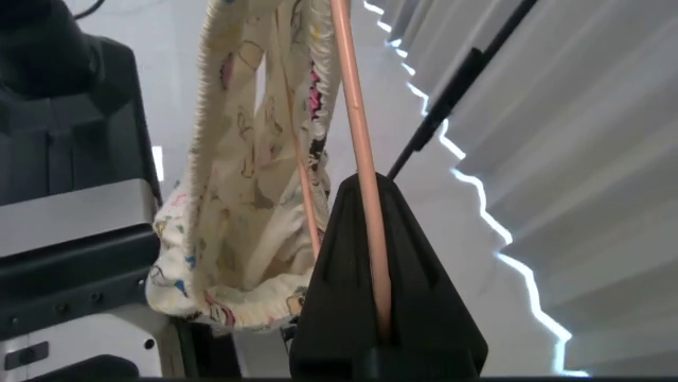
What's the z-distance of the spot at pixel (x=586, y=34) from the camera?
Approximately 1020 millimetres.

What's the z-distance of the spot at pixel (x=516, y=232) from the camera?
Approximately 1309 millimetres.

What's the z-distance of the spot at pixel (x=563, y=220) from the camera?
Approximately 1134 millimetres.

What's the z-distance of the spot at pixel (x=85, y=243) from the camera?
Approximately 295 millimetres.

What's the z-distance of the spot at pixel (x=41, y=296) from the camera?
Approximately 294 millimetres.

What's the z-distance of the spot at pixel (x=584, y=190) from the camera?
Approximately 1071 millimetres.

